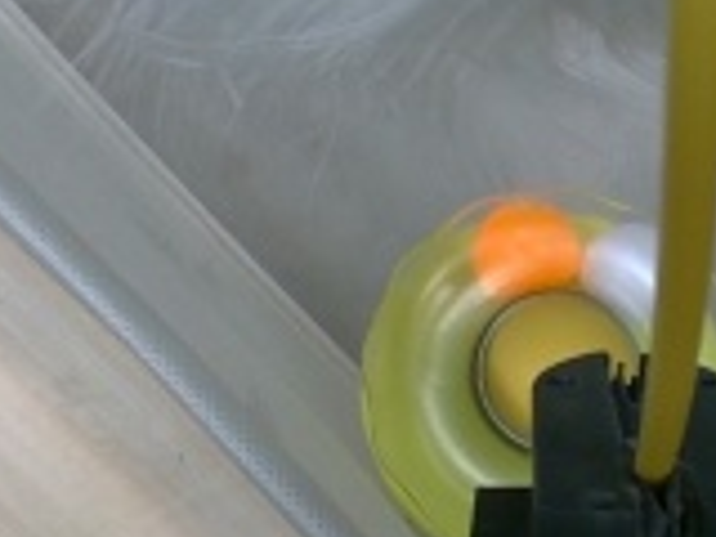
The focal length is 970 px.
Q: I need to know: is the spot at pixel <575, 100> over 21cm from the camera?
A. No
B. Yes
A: B.
